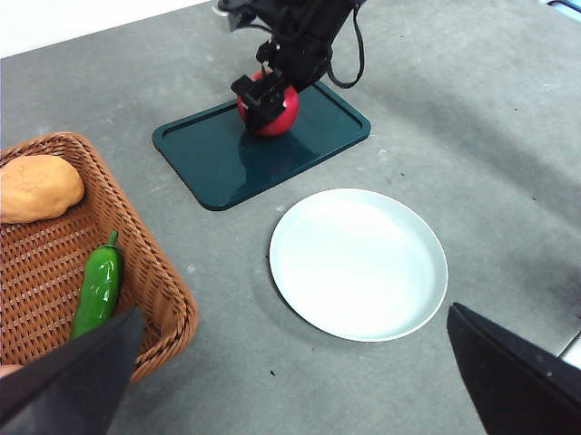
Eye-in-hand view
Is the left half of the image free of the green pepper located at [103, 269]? no
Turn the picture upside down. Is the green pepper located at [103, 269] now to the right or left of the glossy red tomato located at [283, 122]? right
